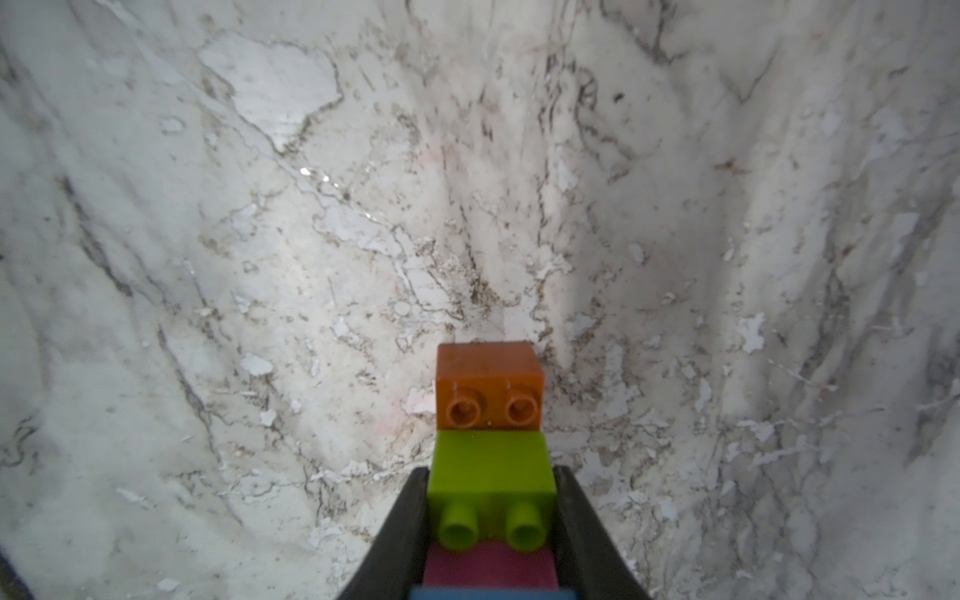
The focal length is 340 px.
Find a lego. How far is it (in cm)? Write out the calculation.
Pixel: (488, 373)
Edge pixels: (436, 385), (543, 386)
Size in pixels = sqrt((543 - 436)^2 + (386 - 385)^2) = 107 px
Actual size ≈ 3.0 cm
Distance = focal length * actual size / size in pixels = 340 * 3.0 / 107 = 9.5 cm
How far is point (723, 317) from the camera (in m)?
0.121
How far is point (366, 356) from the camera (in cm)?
11.0
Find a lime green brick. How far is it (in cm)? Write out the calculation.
Pixel: (491, 488)
Edge pixels: (427, 489), (556, 491)
Size in pixels = sqrt((556 - 427)^2 + (491 - 489)^2) = 129 px
Actual size ≈ 3.0 cm
Distance = focal length * actual size / size in pixels = 340 * 3.0 / 129 = 7.9 cm
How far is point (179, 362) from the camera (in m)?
0.103
